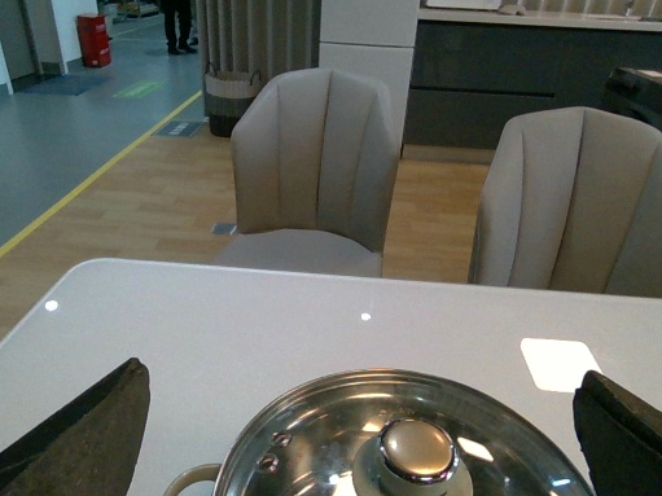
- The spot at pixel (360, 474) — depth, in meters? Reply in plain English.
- The spot at pixel (360, 474) is at a depth of 0.299 meters.
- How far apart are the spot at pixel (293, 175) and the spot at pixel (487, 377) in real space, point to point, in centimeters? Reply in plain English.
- The distance of the spot at pixel (293, 175) from the spot at pixel (487, 377) is about 102.9 centimeters.
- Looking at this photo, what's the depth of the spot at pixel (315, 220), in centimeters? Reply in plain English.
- From the lens, the spot at pixel (315, 220) is about 160.1 centimeters away.
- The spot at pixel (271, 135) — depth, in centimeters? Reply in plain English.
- Measured from the camera, the spot at pixel (271, 135) is 148.3 centimeters away.
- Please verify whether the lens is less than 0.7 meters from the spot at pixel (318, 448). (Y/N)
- Y
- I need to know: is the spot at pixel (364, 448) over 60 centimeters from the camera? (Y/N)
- N
